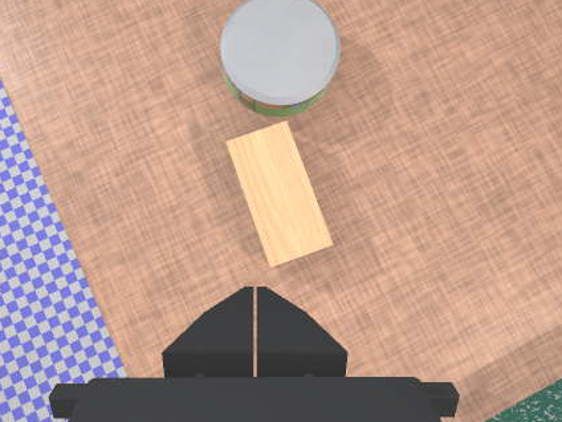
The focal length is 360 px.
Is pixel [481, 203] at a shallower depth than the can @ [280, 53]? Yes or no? No.
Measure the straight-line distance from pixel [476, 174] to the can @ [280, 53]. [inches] 6.9
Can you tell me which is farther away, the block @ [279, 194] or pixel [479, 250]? pixel [479, 250]
